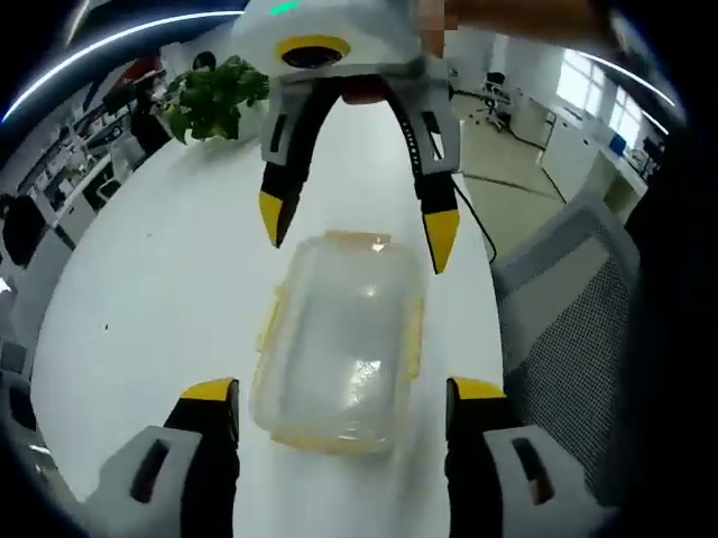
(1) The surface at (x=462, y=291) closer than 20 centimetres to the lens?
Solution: No.
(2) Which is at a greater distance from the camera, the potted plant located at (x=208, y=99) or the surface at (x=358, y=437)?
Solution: For the potted plant located at (x=208, y=99) versus the surface at (x=358, y=437), the deeper object is the potted plant located at (x=208, y=99).
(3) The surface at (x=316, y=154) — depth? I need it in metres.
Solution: The surface at (x=316, y=154) appears at a camera distance of 0.460 metres.
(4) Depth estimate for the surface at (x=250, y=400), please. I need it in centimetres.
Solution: The estimated depth of the surface at (x=250, y=400) from the camera is 19.7 centimetres.
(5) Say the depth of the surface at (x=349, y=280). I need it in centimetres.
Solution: The camera sees the surface at (x=349, y=280) at a depth of 27.8 centimetres.
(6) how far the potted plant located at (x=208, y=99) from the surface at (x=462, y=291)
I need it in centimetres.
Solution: The potted plant located at (x=208, y=99) and the surface at (x=462, y=291) are 63.1 centimetres apart.
